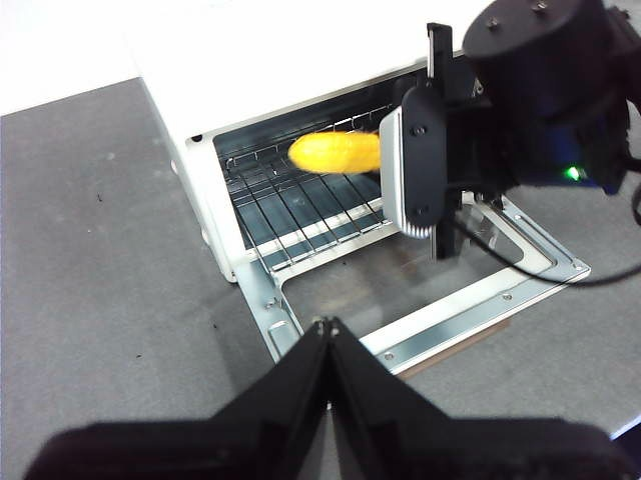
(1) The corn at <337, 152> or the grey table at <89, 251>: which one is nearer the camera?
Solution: the corn
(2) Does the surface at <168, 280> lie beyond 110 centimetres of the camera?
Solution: no
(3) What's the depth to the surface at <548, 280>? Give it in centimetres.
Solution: 40 centimetres
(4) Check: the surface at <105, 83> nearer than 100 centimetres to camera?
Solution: yes
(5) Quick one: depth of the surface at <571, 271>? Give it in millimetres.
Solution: 401 millimetres
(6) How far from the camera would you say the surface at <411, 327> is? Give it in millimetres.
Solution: 377 millimetres
